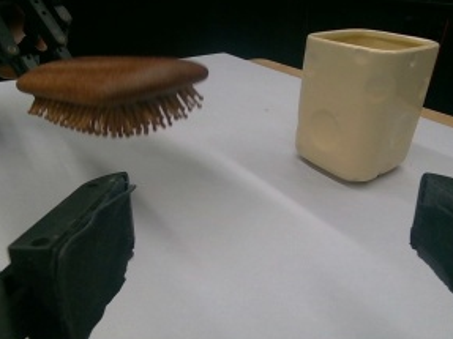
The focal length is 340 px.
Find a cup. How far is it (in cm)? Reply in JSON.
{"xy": [366, 67], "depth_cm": 23.5}
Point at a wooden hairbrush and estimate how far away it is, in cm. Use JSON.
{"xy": [116, 96], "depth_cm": 18.6}
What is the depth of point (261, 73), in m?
0.580
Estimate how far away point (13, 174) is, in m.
0.289
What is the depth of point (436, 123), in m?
0.415
